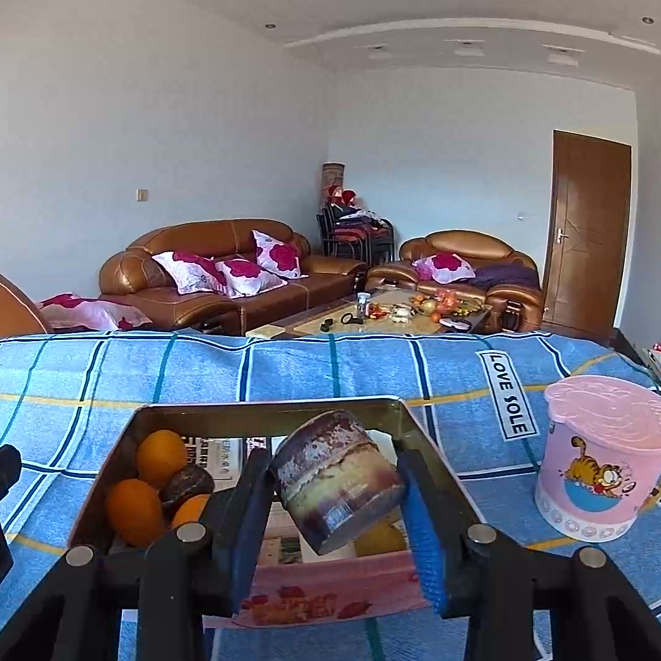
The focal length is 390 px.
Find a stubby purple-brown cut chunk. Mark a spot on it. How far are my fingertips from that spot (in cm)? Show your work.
Where the fingertips would meet: pixel (335, 465), depth ≈ 12.9 cm
Stubby purple-brown cut chunk: pixel (338, 491), depth ≈ 9.2 cm
Forward = object depth − fingertip depth = 9.2 − 12.9 = -3.7 cm
Right of the fingertips ≈ 0.0 cm
Down from the fingertips ≈ -0.4 cm
Straight-line distance = √(forward² + right² + down²) = √((-3.7)² + 0.0² + (-0.4)²) = 3.7 cm
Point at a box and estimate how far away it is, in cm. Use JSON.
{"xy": [265, 412], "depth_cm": 27.7}
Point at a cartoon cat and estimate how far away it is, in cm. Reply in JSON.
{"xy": [585, 469], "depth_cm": 18.3}
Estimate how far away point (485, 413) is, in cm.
31.2
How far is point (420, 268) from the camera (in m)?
3.26
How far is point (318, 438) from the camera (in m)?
0.10
